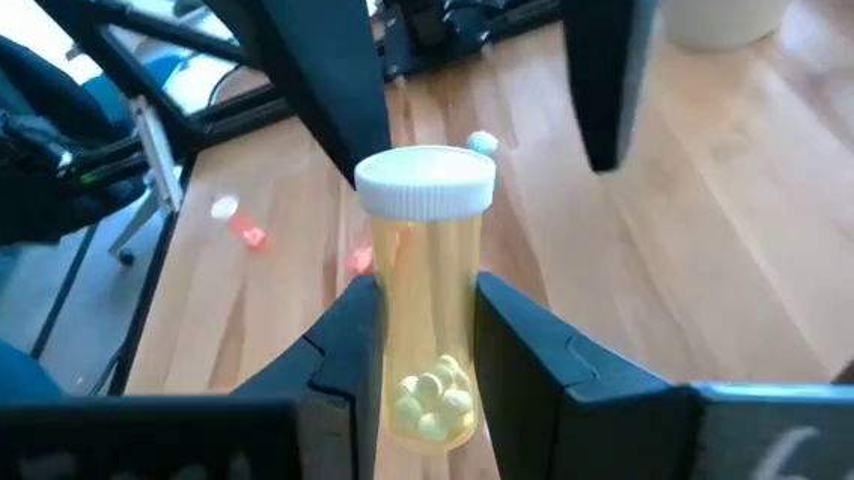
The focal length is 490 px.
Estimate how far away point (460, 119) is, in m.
0.526
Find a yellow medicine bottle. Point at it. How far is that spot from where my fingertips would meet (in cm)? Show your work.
Where the fingertips would meet: pixel (429, 293), depth ≈ 10.9 cm
Yellow medicine bottle: pixel (423, 184), depth ≈ 8.5 cm
Forward = object depth - fingertip depth = 8.5 - 10.9 = -2.4 cm
Right of the fingertips ≈ -0.3 cm
Down from the fingertips ≈ -2.3 cm
Total distance = √(forward² + right² + down²) = √((-2.4)² + (-0.3)² + (-2.3)²) = 3.3 cm
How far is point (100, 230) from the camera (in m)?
2.303
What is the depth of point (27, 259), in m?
2.395
